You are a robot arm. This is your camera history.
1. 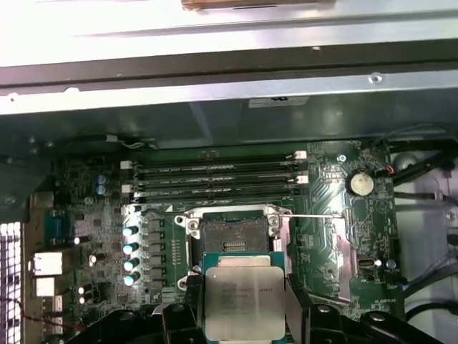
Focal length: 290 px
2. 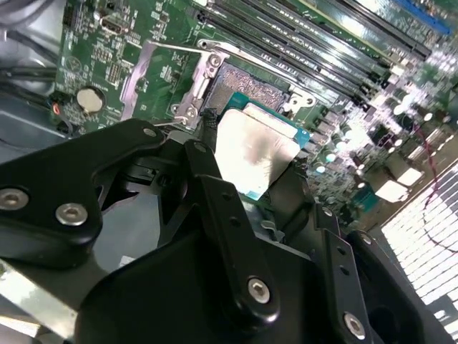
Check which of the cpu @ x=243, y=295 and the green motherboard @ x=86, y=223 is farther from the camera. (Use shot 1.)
The green motherboard
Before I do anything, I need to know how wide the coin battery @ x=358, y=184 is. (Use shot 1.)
24 mm
